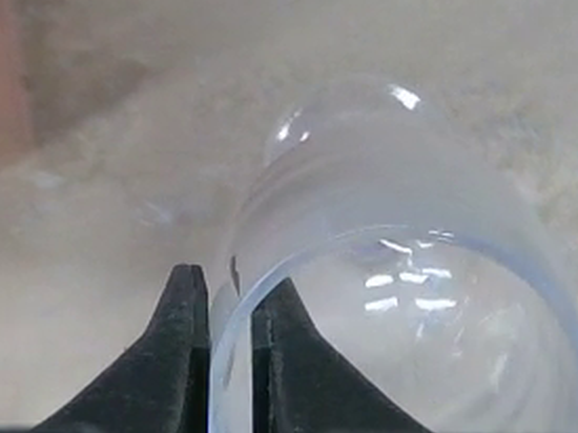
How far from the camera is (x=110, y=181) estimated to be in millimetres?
434

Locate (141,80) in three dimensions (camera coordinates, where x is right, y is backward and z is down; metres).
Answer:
(-0.079, -0.438, -0.073)

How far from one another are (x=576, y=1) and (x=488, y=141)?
0.075 metres

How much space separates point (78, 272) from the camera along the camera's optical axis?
431 millimetres

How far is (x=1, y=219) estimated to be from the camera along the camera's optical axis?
45.0cm

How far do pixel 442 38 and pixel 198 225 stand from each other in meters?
0.149

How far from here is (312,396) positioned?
0.290ft

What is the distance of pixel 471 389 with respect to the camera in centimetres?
17.6

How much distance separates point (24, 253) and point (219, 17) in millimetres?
165

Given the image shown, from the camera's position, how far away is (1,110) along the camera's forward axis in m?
0.429

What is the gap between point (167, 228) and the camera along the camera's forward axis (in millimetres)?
419

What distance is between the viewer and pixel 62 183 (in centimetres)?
44.3

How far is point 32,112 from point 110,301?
11.9 cm

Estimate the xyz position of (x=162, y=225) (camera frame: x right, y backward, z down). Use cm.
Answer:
(-6.5, -42.0, 0.5)

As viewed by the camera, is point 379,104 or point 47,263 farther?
point 47,263

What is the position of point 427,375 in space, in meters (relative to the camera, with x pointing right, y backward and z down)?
(0.029, -0.180, 0.034)

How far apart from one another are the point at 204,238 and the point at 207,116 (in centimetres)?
6.3

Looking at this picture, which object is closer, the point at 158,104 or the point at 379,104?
the point at 379,104

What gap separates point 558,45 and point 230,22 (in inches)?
6.38

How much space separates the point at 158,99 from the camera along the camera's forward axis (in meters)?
0.433
